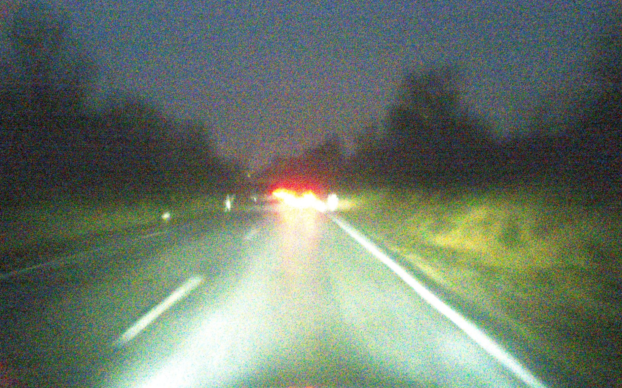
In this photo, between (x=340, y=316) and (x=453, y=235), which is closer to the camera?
(x=340, y=316)

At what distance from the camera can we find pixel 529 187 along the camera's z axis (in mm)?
18012

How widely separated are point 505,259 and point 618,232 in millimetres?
2505

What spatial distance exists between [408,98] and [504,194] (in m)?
18.2

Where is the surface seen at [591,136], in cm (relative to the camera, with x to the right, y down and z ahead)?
(759, -147, 1440)

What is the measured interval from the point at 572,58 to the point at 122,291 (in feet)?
43.3

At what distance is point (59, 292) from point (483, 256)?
9.43m

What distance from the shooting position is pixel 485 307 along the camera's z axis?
733 centimetres

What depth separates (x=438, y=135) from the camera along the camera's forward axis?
32.3 metres

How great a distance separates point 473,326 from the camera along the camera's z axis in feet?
20.3

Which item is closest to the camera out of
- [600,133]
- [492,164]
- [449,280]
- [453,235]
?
[449,280]

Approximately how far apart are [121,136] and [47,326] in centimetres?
3171

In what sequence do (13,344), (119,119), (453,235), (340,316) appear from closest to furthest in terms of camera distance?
(13,344) → (340,316) → (453,235) → (119,119)

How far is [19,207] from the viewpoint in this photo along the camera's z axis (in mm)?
20975

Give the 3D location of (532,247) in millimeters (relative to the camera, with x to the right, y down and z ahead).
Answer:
(5476, 1266, 13165)

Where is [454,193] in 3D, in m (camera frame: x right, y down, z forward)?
(7.10, -0.04, 26.35)

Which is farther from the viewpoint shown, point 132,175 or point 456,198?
point 132,175

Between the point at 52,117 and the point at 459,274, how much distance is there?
74.7ft

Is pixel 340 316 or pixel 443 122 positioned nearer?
pixel 340 316

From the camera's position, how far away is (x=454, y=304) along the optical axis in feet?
23.8

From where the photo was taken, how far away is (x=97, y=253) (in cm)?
1424

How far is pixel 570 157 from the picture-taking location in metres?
15.2

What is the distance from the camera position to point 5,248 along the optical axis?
15481mm
